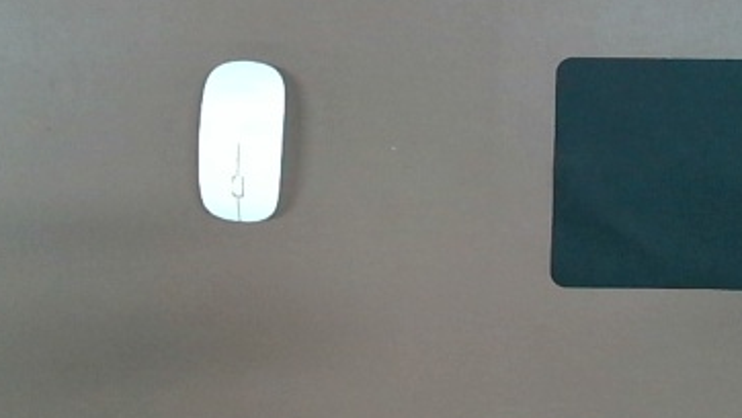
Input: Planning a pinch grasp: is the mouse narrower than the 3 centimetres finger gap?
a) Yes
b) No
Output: b)
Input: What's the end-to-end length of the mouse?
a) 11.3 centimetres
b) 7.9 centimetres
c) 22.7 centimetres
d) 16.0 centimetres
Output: a)
